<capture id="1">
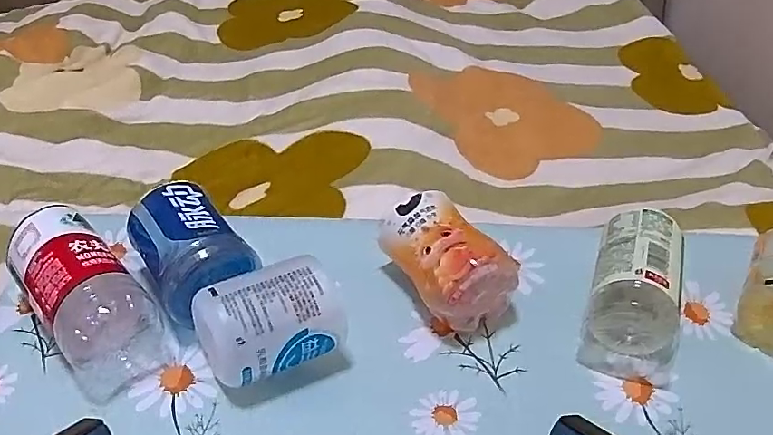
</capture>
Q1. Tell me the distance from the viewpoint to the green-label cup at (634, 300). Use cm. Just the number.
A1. 37.2

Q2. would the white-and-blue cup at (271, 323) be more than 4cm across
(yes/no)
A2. Yes.

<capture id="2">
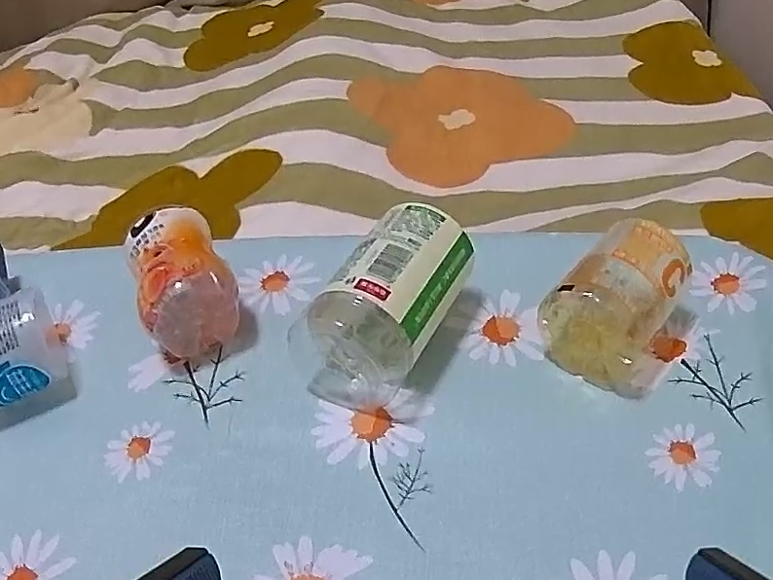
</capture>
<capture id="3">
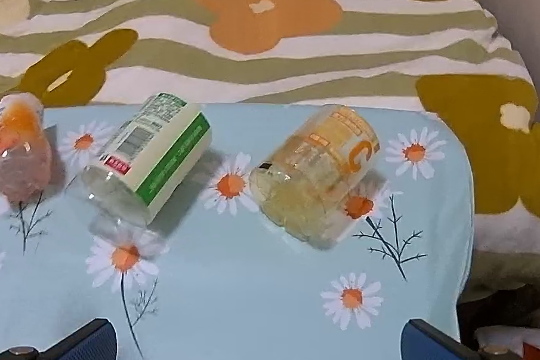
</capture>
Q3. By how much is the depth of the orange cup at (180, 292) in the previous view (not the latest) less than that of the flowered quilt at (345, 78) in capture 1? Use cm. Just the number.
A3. 57.8

